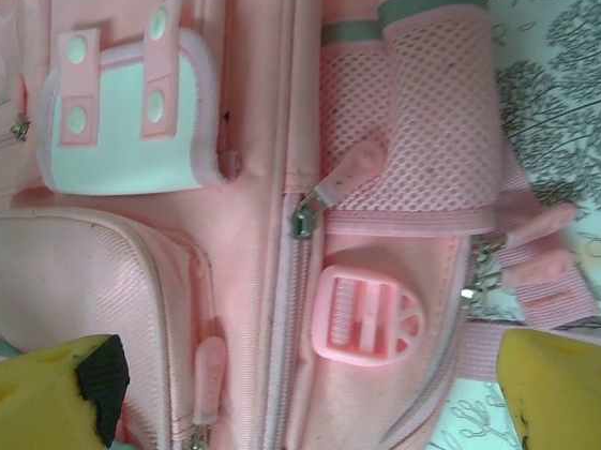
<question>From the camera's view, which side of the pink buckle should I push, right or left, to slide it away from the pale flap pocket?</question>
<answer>left</answer>
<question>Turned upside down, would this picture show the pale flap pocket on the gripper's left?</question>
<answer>no</answer>
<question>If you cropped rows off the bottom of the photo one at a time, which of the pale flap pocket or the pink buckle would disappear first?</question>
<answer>the pink buckle</answer>
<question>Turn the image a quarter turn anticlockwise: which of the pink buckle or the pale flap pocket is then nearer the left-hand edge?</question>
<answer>the pale flap pocket</answer>
